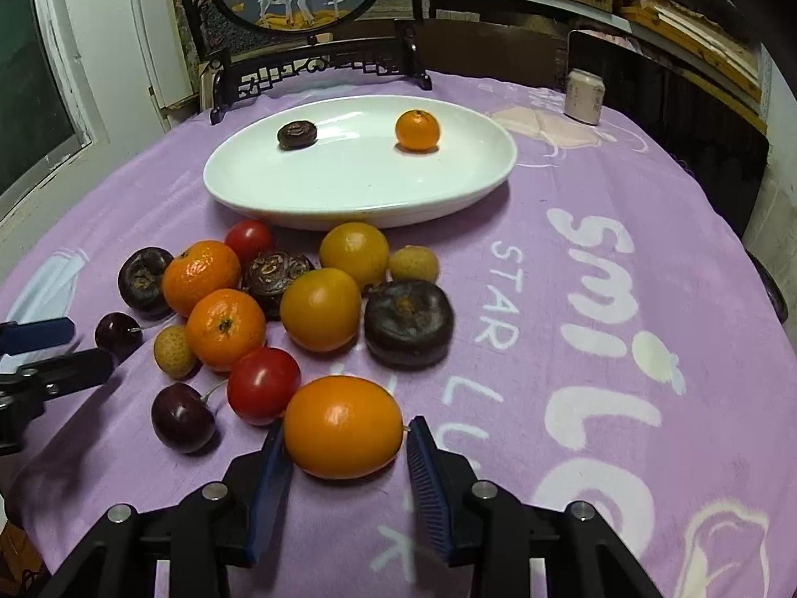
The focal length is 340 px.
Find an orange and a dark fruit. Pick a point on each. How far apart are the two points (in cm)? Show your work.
Orange: pixel (207, 267), depth: about 15.6 cm
Dark fruit: pixel (410, 317), depth: about 13.9 cm
Gap across the image: about 10.0 cm
Depth gap = 15.6 - 13.9 = 1.7 cm
Straight-line distance = sqrt(gap across the image^2 + depth gap^2) = sqrt(10.0^2 + 1.7^2) = 10.1 cm
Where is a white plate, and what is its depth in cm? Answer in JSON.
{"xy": [354, 172], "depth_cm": 24.9}
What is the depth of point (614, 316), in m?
0.15
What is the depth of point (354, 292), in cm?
14.5
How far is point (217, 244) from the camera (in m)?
0.17
